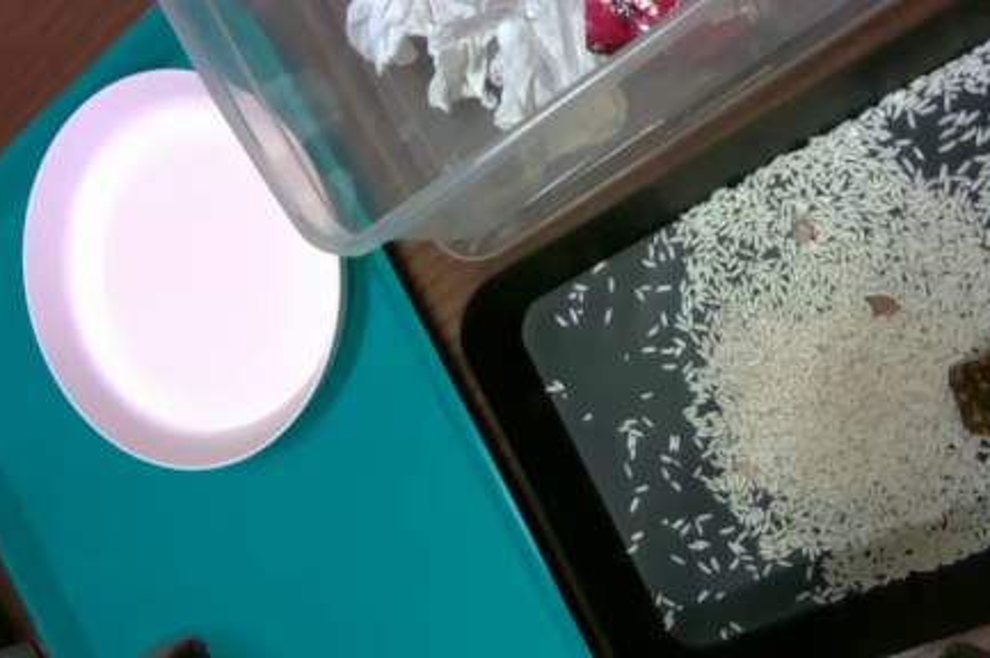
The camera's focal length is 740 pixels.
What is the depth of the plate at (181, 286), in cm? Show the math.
Physical size ≈ 18.2 cm
Edge pixels: (54, 137), (282, 430)
Size in pixels = √((282 − 54)² + (430 − 137)²) = 371 px
Depth = focal length × physical size ÷ size in pixels = 740 × 18.2 ÷ 371 = 36.3 cm
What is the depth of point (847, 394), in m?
0.281
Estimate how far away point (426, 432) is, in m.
0.341
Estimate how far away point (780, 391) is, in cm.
29.0
